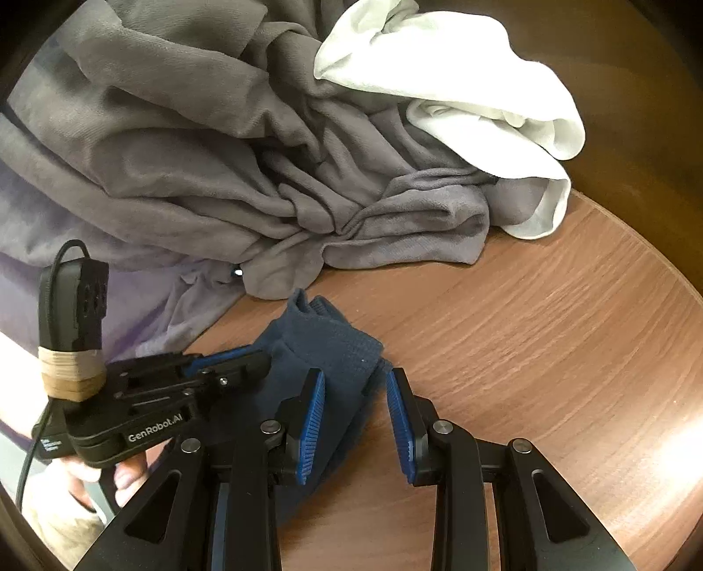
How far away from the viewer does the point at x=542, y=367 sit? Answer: Looks like 4.1 inches.
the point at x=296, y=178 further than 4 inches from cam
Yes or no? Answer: yes
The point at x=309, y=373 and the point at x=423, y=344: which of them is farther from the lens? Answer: The point at x=423, y=344 sits farther back.
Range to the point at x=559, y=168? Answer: About 4.0 inches from the camera.
